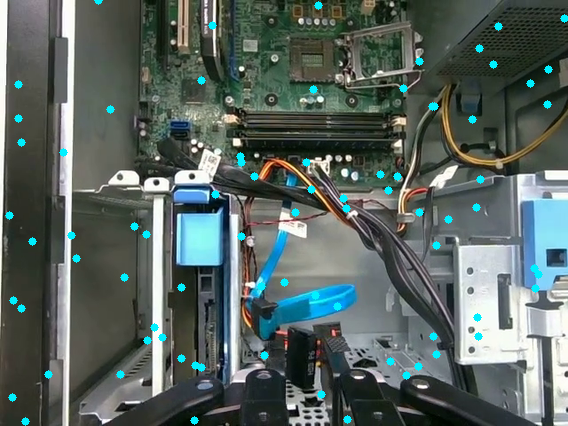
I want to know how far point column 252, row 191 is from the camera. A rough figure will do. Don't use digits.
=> Twenty-six centimetres.
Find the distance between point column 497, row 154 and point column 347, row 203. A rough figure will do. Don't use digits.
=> Eighteen centimetres.
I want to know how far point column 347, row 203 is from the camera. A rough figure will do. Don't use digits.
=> Twenty-eight centimetres.
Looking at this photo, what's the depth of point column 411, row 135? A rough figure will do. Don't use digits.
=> Thirty-four centimetres.
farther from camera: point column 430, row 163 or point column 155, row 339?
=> Point column 430, row 163.
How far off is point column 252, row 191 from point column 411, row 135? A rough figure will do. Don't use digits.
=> Seventeen centimetres.
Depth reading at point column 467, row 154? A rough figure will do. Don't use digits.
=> Thirty-four centimetres.
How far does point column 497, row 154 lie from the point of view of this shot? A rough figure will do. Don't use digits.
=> Thirty-four centimetres.
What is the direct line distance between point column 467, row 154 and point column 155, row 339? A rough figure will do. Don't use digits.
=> Thirty-two centimetres.
